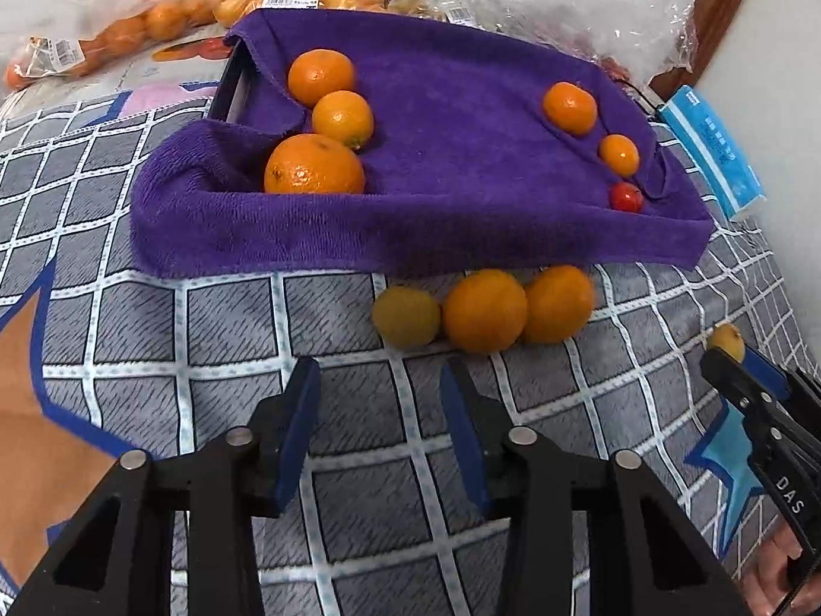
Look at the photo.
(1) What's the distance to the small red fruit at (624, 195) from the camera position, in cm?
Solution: 19.6 centimetres
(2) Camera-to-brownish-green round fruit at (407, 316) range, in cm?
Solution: 13.0 centimetres
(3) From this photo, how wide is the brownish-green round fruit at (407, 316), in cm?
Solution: 2.5 centimetres
